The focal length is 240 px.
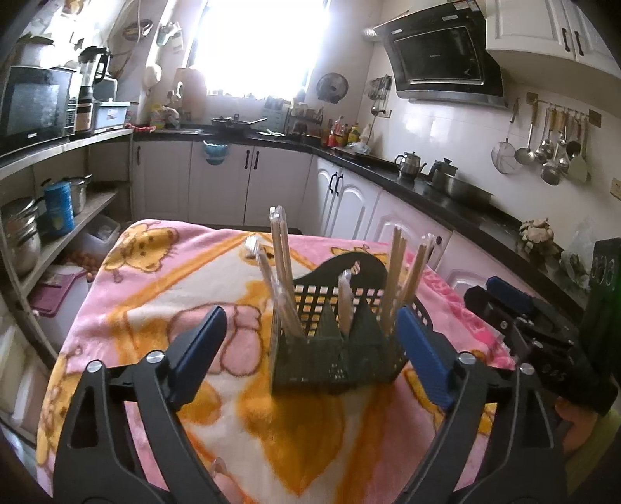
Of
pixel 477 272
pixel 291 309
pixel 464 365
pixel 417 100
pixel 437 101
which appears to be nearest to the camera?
pixel 464 365

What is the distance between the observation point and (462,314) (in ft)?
1.501

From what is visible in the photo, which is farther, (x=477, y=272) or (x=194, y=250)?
(x=477, y=272)

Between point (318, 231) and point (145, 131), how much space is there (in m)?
1.335

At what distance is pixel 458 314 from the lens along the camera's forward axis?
0.458 m

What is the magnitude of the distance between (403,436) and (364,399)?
77 millimetres

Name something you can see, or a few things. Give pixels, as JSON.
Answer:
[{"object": "black counter", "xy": [446, 194]}, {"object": "black mesh utensil holder", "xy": [333, 348]}]

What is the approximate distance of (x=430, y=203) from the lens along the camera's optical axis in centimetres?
67.7

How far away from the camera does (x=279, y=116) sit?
6.123 ft

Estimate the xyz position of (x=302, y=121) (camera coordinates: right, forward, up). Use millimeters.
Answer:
(-62, 1882, 1090)

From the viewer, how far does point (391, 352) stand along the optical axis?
24.9 centimetres

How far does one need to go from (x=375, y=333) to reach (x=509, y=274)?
1.495 feet

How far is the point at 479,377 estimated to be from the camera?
0.055 meters

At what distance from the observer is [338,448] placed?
0.194m

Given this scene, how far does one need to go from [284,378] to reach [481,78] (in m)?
1.426

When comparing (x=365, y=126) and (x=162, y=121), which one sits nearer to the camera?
(x=162, y=121)

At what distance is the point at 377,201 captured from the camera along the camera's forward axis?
3.164 feet

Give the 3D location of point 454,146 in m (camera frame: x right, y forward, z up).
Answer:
(0.830, 1.105, 0.578)
